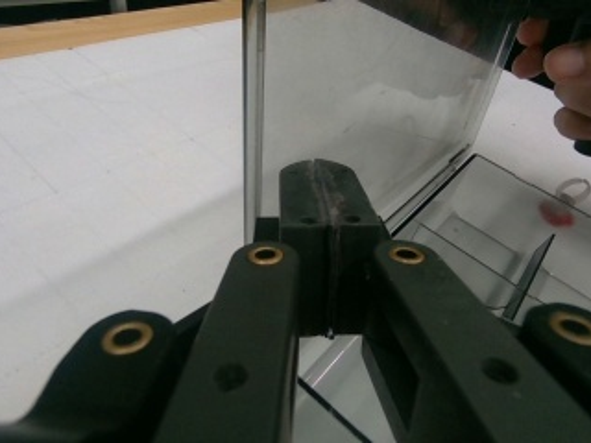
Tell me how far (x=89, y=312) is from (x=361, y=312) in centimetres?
13.0

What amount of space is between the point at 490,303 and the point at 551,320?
167 mm

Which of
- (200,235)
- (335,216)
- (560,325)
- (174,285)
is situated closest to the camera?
(560,325)

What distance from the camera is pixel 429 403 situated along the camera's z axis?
5.7cm

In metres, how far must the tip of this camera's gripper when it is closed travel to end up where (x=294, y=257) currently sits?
0.032

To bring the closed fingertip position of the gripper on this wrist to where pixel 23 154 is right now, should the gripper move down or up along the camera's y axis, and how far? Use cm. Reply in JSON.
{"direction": "up", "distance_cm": 3.4}

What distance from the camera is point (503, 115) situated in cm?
39.9

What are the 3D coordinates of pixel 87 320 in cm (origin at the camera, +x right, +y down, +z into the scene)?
(-8.7, 4.1, 16.6)

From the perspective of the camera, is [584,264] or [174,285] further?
[584,264]

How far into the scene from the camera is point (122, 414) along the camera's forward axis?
48 millimetres

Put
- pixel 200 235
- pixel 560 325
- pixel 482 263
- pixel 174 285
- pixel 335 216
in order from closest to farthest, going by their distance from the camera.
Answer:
pixel 560 325
pixel 335 216
pixel 174 285
pixel 200 235
pixel 482 263

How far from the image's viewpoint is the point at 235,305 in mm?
65

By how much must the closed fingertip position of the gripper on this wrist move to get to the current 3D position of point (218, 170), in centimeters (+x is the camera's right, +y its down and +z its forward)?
(-5.2, -2.7, 14.4)

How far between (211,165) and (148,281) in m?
0.095

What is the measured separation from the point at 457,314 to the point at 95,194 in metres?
0.207

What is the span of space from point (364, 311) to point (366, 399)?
0.313 ft

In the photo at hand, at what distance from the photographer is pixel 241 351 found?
0.055m

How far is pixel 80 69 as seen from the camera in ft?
1.001

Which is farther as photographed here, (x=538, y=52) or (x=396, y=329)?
(x=538, y=52)

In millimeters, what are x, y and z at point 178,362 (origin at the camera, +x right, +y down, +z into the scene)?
(-19, 22, 63)

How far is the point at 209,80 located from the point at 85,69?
9.4 cm

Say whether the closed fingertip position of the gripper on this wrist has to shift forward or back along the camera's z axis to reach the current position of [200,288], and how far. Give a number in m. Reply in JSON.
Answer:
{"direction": "forward", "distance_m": 0.080}

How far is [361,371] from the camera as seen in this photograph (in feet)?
0.570

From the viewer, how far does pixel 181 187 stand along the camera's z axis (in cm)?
23.4

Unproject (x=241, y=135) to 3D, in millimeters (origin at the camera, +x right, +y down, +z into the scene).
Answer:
(-39, -61, 283)

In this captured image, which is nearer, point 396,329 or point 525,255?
point 396,329

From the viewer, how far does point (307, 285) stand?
0.087 m
